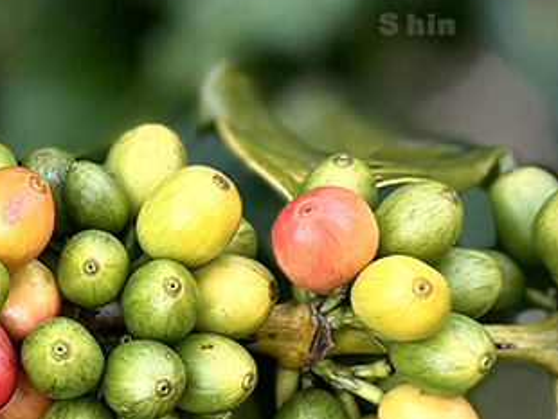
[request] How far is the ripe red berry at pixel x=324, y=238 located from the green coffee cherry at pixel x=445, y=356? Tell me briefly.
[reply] Roughly 23 millimetres in a straight line.
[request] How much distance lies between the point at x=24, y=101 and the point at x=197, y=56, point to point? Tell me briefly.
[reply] Somewhere around 32 millimetres.
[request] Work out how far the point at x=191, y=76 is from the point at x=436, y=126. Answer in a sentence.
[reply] They're about 45 millimetres apart.
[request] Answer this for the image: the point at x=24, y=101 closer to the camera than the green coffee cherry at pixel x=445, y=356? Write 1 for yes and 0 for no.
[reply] 0
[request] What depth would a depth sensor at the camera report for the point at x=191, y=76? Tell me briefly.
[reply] Estimated at 258 millimetres.
